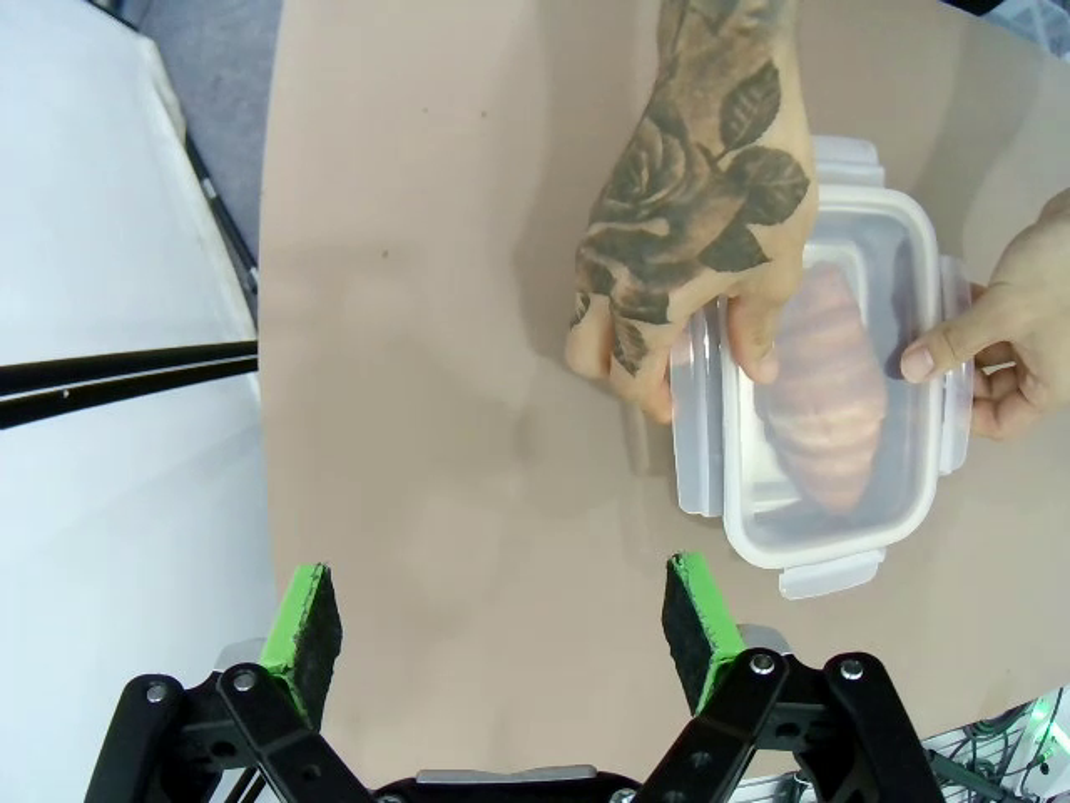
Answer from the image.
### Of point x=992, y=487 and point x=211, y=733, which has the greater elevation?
It's point x=211, y=733.

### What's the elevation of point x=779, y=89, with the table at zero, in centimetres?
Its height is 14.0 cm.

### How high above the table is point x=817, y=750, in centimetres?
Its height is 25.8 cm.

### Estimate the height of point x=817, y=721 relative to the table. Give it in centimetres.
Its height is 25.7 cm.

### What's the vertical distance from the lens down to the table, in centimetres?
The camera is at 33.8 cm.

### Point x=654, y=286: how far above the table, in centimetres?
Its height is 10.0 cm.

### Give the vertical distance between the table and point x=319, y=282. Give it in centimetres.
Its height is 0.0 cm.

